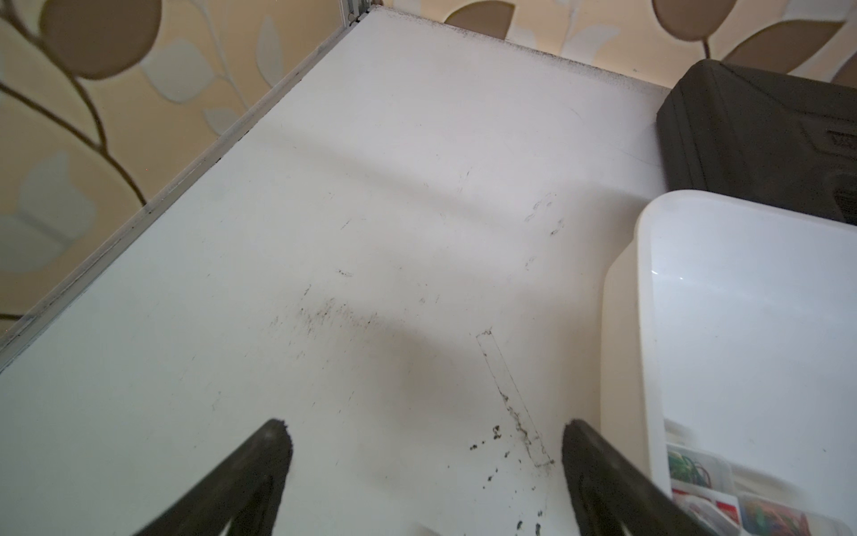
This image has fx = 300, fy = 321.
left or right from the gripper to the white storage box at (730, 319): right
the white storage box camera range (inches): 9.0
